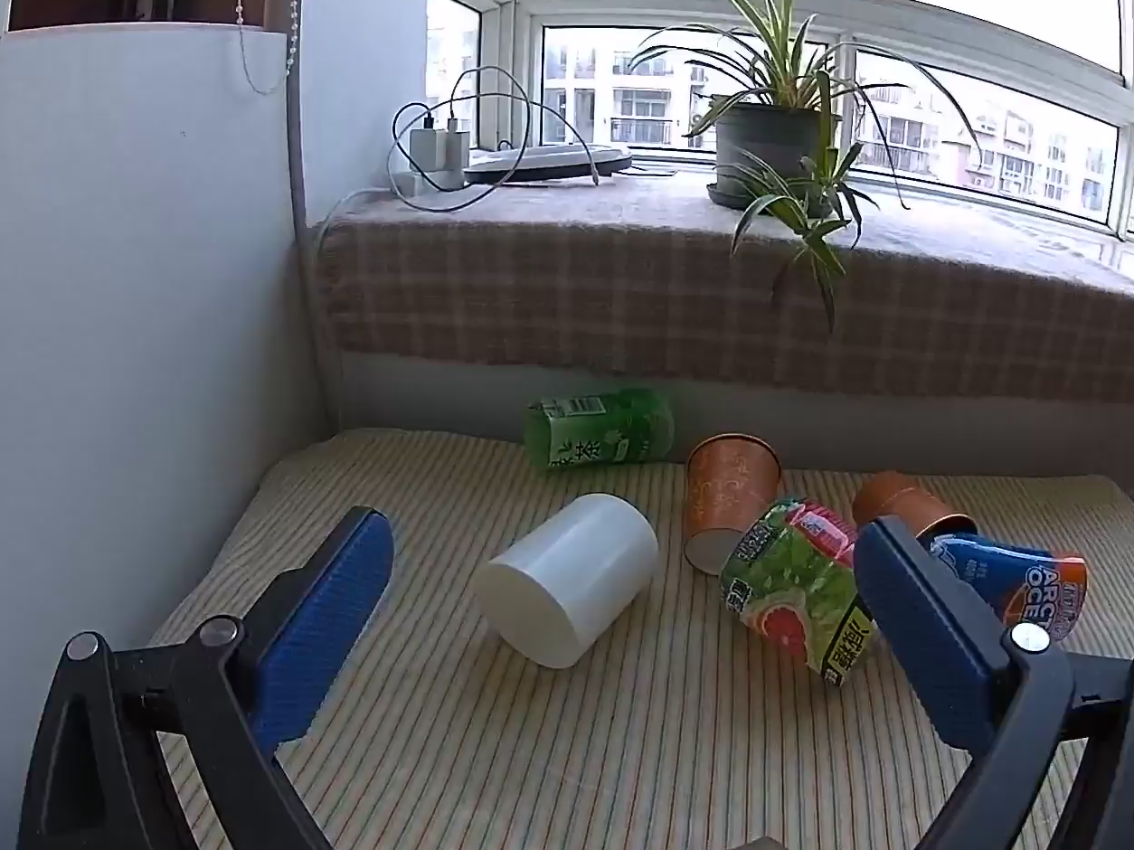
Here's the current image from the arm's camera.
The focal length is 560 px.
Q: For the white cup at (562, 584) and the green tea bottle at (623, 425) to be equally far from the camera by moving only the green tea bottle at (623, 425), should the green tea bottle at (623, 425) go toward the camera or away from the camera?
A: toward the camera
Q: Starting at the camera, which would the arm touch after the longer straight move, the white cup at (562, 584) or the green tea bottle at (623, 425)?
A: the green tea bottle
